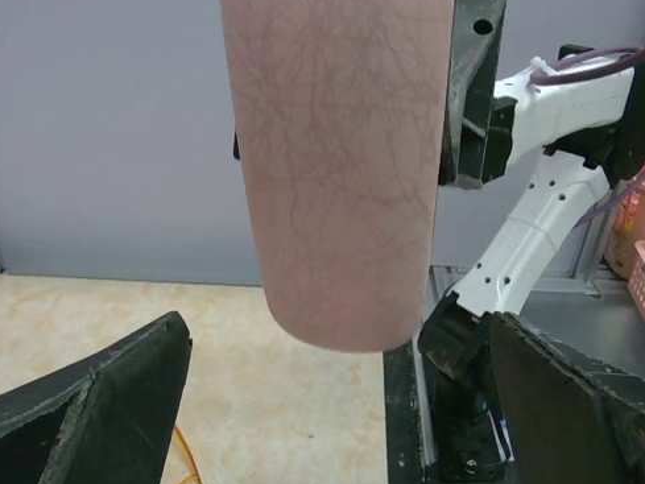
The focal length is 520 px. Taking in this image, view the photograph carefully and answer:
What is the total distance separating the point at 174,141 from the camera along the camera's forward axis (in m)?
0.79

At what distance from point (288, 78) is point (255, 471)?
1.625 feet

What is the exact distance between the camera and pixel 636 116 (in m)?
0.47

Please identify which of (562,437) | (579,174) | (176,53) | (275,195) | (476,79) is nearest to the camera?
(562,437)

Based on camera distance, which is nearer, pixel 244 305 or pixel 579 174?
pixel 579 174

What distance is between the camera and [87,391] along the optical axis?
0.09 m

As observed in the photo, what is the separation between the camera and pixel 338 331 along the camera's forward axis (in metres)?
0.19

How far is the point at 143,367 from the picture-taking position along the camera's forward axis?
11.6 cm

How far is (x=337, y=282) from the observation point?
17.3cm

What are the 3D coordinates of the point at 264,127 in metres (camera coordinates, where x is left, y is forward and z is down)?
(0.016, 0.147, -0.032)

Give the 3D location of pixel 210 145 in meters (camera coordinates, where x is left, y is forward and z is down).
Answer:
(0.170, 0.791, -0.145)

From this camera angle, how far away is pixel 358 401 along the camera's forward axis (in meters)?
0.62

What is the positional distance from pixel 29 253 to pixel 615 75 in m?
0.92

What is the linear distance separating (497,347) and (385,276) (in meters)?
0.04

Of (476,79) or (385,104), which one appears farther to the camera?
(476,79)

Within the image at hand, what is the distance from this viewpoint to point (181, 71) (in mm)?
739

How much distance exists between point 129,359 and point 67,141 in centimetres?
79.8

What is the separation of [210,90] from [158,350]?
680mm

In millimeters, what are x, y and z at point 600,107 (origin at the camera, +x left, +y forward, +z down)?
(-247, 451, -119)

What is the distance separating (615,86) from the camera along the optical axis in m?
0.45

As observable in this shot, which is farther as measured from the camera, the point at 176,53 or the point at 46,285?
the point at 46,285

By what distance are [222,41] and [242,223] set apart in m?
0.28

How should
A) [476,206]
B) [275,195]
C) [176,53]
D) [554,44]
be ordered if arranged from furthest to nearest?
[476,206], [176,53], [554,44], [275,195]
